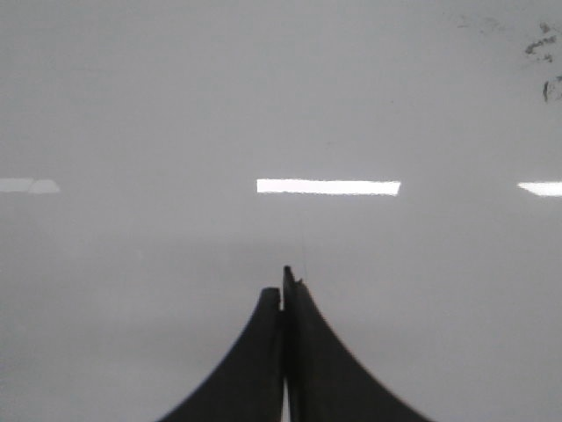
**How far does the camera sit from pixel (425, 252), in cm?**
about 31.2cm

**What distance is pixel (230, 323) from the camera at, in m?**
about 0.316m

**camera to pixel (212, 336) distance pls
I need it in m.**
about 0.318m

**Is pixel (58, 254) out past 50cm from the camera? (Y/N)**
N

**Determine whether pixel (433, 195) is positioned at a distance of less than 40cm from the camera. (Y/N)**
Y

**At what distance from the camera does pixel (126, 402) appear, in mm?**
about 324mm

